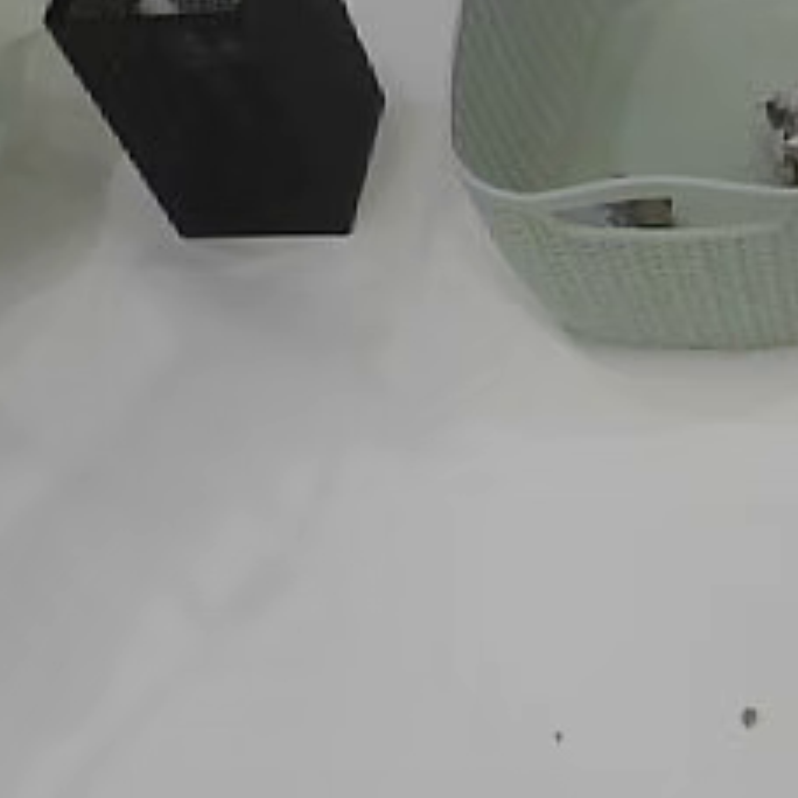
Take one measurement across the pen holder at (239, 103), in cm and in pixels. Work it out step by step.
Actual size ≈ 9.5 cm
Opposite edges: (101, 110), (341, 5)
Size in the image = √((341 − 101)² + (110 − 5)²) = 262 px
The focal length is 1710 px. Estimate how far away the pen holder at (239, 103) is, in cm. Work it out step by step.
Distance = focal length × actual size ÷ size in the image = 1710 × 9.5 ÷ 262 = 62.0 cm
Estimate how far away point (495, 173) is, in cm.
57.9
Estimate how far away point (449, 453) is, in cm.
59.9
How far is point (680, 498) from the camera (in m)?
0.572
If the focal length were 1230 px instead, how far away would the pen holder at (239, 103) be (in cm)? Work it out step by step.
Distance = focal length × actual size ÷ size in the image = 1230 × 9.5 ÷ 262 = 44.6 cm
